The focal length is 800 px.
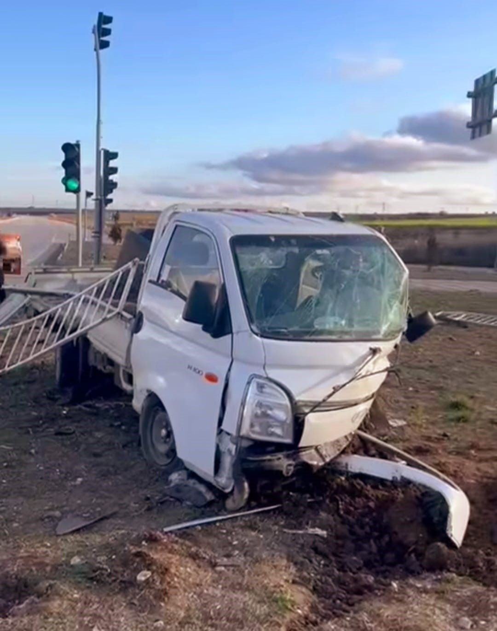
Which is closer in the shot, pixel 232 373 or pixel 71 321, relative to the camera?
pixel 232 373

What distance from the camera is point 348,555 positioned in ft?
17.0

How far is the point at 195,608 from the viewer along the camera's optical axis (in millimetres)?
4254

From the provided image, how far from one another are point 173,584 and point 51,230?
73.2 metres

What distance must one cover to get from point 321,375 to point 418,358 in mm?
7549

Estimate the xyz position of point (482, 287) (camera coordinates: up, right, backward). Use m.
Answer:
(1.04, 8.67, -29.61)

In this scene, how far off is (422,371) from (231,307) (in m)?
6.63

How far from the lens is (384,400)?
30.8ft

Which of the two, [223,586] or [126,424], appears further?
[126,424]

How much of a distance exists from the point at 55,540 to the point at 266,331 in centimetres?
197

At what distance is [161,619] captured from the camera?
409cm

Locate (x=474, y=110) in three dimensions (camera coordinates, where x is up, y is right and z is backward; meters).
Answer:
(5.69, 6.28, -22.14)

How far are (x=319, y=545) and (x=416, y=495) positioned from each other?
34.2 inches

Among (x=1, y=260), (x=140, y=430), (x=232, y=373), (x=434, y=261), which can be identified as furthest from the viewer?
(x=434, y=261)

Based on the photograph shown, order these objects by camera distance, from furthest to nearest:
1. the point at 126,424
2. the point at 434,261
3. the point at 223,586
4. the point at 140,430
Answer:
the point at 434,261, the point at 126,424, the point at 140,430, the point at 223,586

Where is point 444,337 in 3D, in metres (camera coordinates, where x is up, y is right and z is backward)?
(-0.41, 3.76, -15.29)

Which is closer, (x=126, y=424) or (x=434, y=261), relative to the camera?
(x=126, y=424)

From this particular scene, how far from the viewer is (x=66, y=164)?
1725cm

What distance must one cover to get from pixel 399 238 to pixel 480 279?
431 inches

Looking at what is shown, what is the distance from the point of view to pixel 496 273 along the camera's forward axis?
39062mm

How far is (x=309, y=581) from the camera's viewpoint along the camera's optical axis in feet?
15.7

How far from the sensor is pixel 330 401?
5523 mm

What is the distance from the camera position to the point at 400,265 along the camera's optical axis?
6367 mm
